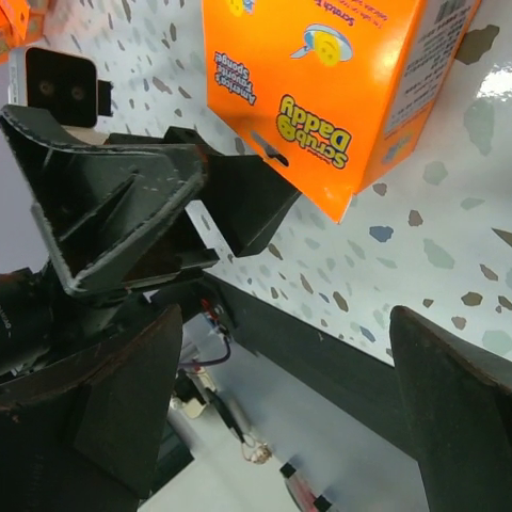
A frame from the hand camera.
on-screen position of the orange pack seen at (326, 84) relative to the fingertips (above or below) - Above
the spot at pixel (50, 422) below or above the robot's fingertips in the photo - Below
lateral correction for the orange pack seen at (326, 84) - Right
